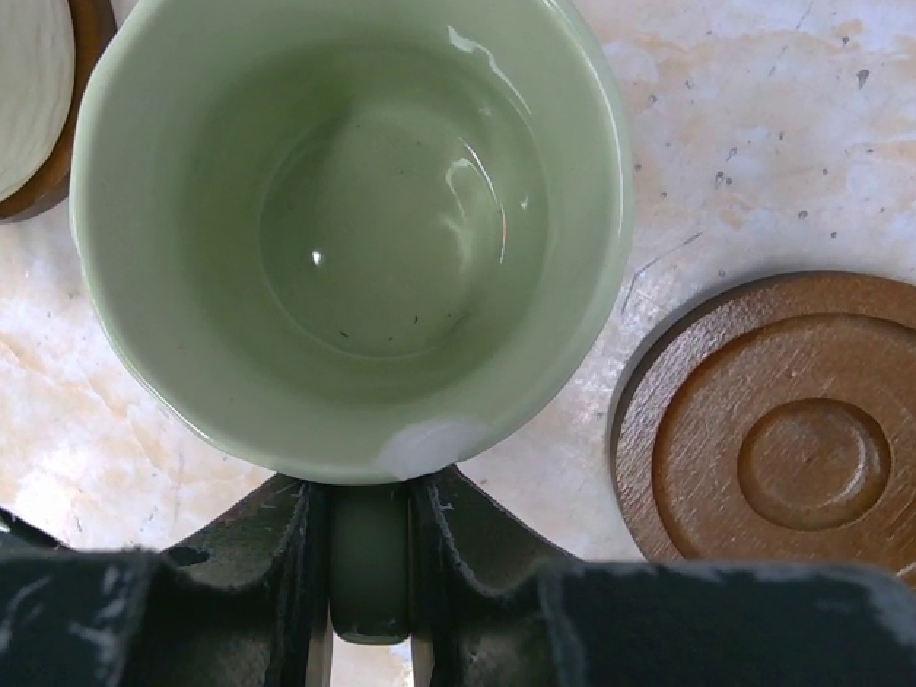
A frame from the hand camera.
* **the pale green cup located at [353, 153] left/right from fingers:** Left: 0.4cm
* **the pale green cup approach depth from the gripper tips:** 3.9cm
